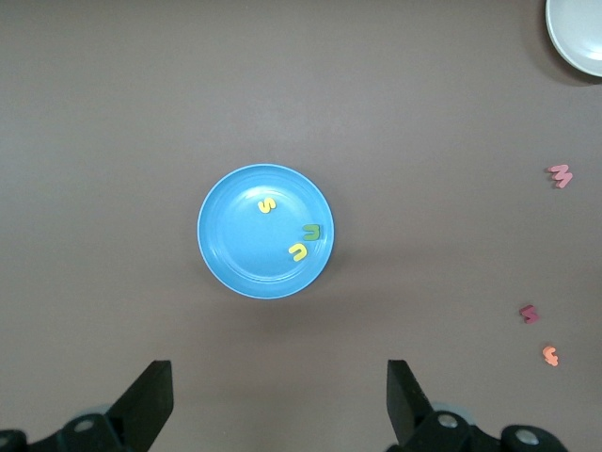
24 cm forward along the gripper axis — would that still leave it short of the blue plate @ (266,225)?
Yes
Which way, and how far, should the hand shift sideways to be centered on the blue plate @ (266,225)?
Left: 0.046 m
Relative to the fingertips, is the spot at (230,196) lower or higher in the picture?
Higher
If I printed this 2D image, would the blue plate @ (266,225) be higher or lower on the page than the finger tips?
Higher
